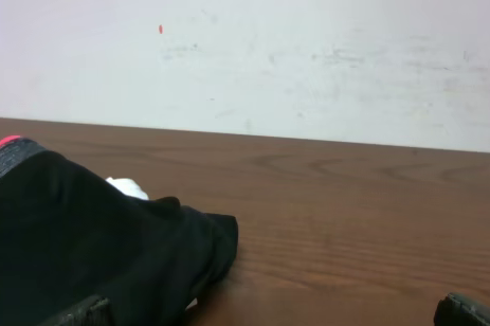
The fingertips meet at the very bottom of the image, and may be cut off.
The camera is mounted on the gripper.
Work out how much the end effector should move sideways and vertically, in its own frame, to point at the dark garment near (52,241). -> left: 0.142 m, down: 0.052 m
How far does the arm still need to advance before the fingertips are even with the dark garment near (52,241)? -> 0.109 m
